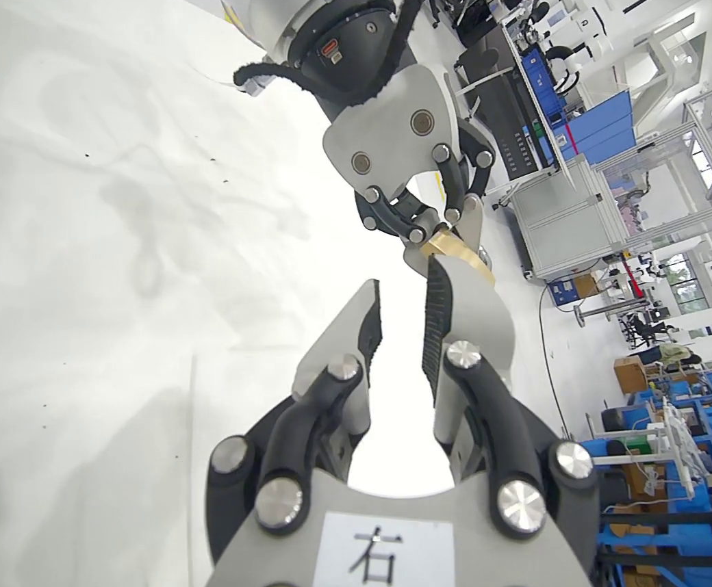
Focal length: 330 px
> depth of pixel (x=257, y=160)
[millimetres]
354 millimetres.
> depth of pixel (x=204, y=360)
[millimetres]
267 millimetres.
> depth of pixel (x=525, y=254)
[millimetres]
3238 millimetres.
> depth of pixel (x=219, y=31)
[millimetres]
367 millimetres.
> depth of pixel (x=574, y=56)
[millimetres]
2937 millimetres.
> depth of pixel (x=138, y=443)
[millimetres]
226 millimetres.
